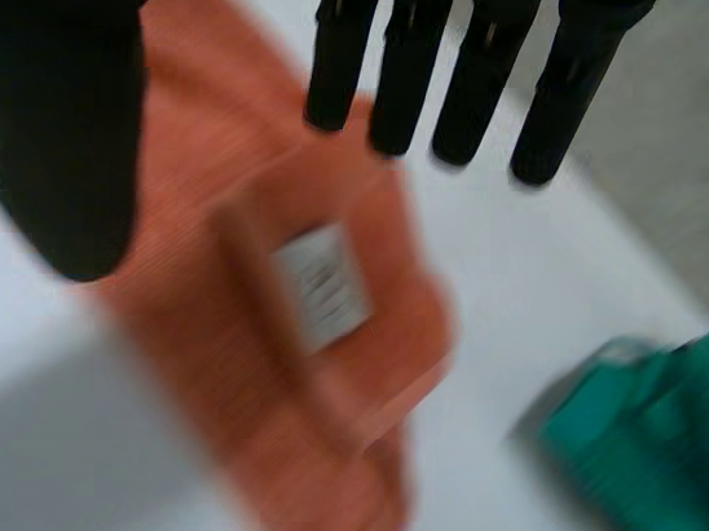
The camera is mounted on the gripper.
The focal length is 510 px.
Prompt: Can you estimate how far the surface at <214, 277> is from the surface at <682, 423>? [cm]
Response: 24.0 cm

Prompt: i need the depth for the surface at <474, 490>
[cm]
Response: 27.1 cm

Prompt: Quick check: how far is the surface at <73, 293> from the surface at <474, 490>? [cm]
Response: 21.7 cm

